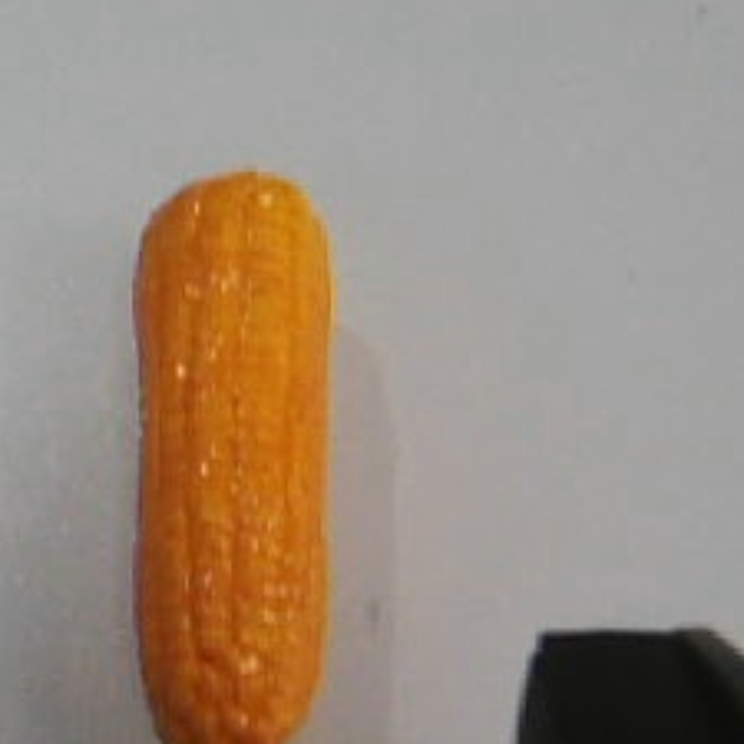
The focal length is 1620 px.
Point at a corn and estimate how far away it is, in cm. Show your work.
Pixel: (229, 292)
Endpoints: (140, 487), (325, 487)
Apparent size = 325 − 140 = 185 px
True size ≈ 3.8 cm
Depth = focal length × true size ÷ apparent size = 1620 × 3.8 ÷ 185 = 33.3 cm
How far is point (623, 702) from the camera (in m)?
0.10
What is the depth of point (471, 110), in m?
0.42
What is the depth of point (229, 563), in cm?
32.2
